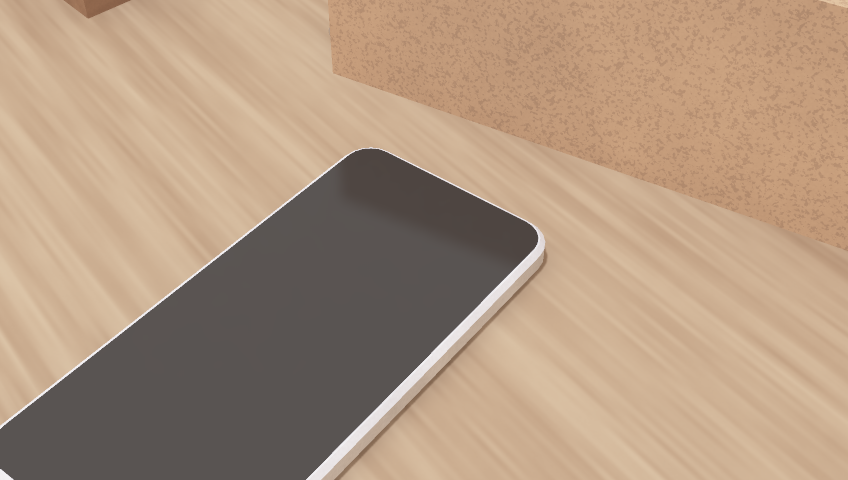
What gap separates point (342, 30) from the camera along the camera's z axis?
36.5 cm

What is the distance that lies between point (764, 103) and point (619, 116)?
0.146 ft

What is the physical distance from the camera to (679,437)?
0.271 m

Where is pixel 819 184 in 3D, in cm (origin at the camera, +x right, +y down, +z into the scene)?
(11.1, -1.6, 30.9)

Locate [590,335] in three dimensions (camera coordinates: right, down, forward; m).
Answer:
(0.045, 0.026, 0.294)

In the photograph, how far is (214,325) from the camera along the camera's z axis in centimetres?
28.6

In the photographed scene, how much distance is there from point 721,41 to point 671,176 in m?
0.051

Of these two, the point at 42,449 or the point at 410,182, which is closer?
the point at 42,449

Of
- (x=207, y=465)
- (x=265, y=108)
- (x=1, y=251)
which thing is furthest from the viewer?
(x=265, y=108)

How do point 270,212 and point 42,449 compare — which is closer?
point 42,449

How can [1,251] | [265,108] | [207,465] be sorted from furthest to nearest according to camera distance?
[265,108]
[1,251]
[207,465]

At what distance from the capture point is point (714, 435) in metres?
0.271

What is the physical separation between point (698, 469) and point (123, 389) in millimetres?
141

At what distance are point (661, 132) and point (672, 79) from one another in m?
0.019

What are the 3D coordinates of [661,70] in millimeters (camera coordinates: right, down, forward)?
(67, -48, 312)

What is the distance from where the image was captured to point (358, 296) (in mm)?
293

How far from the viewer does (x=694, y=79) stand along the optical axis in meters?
0.308

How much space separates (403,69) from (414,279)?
0.093m

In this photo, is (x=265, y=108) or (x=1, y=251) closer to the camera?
(x=1, y=251)

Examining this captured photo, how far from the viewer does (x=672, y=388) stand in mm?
281

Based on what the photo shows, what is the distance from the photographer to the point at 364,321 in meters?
0.287

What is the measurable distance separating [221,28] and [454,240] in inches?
5.72

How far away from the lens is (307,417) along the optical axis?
265 mm
